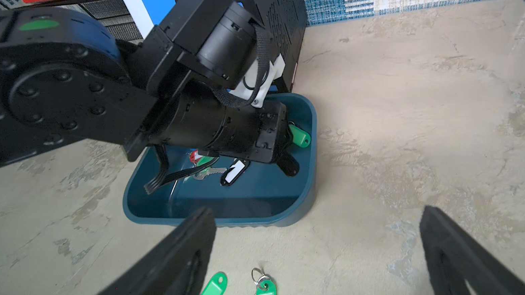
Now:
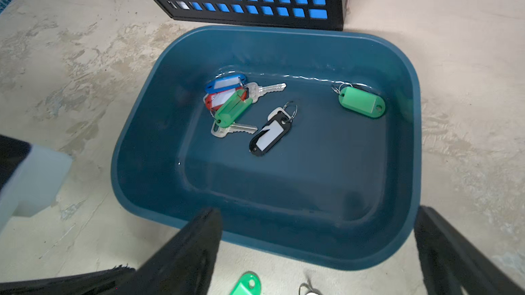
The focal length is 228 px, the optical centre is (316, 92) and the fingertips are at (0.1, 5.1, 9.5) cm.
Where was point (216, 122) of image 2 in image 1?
[197, 170]
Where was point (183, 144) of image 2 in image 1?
[173, 190]
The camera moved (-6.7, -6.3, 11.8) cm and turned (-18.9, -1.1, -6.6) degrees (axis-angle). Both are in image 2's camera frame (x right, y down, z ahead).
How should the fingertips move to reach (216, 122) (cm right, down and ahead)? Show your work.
Same point in image 1: (197, 170)
Lens distortion: small, but non-square pixels can throw off triangulation
Depth by eye ≈ 25.7 cm
Right of the camera ≈ -11.3 cm
Down from the camera ≈ 3.2 cm
Offset = (right, down, depth) - fingertips = (-11.3, 3.2, 25.7) - (0.1, 5.1, 9.5) = (-11.4, -1.9, 16.2) cm
Between the fingers? no
